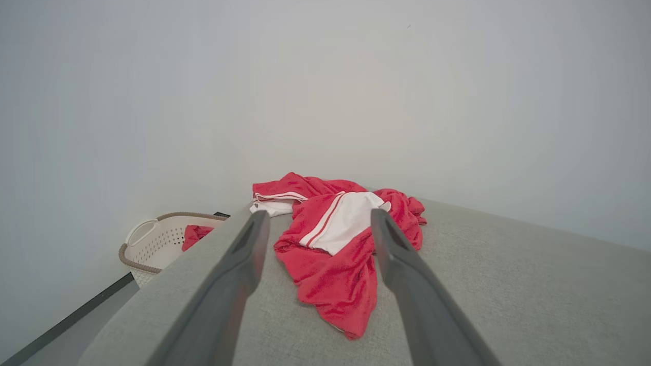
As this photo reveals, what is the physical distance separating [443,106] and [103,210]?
874 millimetres

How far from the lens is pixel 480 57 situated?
1.844ft

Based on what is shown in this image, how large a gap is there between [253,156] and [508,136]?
2.373 feet

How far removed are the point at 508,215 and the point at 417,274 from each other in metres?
0.748

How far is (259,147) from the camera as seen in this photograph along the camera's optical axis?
2.726ft

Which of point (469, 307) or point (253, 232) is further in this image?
point (469, 307)

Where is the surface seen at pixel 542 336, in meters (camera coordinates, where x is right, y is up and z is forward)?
(0.222, -0.157, 0.241)

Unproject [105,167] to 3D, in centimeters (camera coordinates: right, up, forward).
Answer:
(-53.1, 3.9, 58.9)

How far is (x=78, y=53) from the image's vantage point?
502mm

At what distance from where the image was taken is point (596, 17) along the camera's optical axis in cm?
47.6

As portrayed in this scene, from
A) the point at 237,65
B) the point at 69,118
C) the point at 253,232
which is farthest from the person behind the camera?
the point at 237,65

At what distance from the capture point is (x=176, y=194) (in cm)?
81.1

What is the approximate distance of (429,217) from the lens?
439 mm

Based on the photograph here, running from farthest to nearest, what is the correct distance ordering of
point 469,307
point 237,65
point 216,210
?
point 216,210
point 237,65
point 469,307

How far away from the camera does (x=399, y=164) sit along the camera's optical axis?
0.699m

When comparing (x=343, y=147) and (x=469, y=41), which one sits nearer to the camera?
(x=469, y=41)

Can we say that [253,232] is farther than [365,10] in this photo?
No

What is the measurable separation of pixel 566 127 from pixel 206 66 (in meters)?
0.965

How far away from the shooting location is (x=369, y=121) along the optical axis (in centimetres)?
68.5

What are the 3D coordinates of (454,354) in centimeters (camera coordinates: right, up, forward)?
(2.8, -3.7, 5.2)

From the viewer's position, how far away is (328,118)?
71.9 centimetres

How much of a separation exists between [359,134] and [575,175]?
530 mm

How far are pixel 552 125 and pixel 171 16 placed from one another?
3.245 ft
